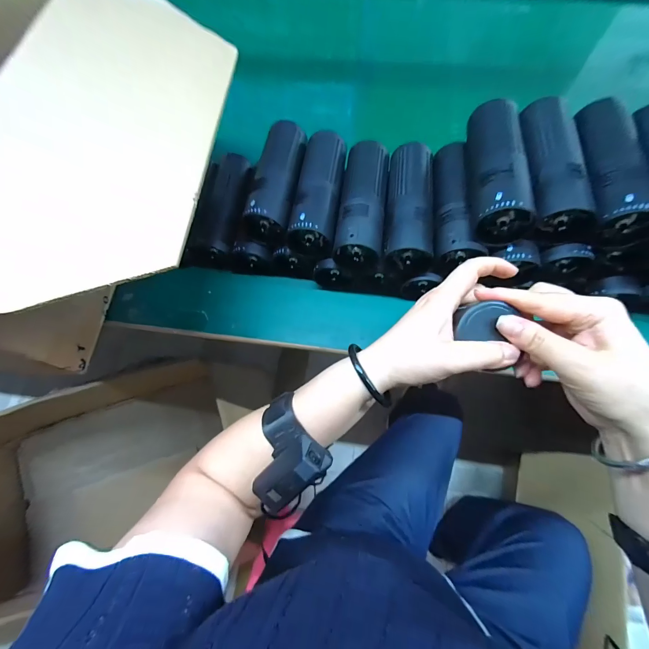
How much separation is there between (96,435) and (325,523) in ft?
2.542

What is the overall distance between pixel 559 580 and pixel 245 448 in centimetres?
52.6

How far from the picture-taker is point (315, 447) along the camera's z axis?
249 mm

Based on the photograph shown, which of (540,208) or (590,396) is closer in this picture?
(590,396)

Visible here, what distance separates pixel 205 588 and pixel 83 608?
64mm

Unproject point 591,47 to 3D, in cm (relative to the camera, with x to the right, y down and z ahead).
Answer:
(128.7, -133.8, 154.3)

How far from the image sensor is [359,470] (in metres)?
0.523

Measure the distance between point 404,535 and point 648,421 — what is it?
0.384 m

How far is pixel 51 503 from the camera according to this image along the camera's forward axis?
2.896 ft

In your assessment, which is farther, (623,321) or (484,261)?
(484,261)

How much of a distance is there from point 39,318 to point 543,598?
74.0 cm

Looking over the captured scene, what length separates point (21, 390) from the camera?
4.113ft

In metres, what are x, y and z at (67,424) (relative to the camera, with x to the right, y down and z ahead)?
(-0.682, 0.264, 0.847)

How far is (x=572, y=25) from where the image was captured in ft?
5.102

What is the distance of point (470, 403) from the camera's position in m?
1.241

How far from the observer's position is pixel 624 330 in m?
0.207

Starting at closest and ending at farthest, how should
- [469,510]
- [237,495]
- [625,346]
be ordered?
[625,346], [237,495], [469,510]

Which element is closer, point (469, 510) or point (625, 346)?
point (625, 346)

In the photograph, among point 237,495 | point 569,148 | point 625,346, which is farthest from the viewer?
point 569,148

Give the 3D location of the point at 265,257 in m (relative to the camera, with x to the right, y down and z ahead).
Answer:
(-0.077, -0.087, 0.415)

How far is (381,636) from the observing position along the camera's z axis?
188mm

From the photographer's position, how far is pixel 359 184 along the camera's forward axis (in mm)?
385

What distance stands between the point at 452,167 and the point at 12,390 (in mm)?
1663
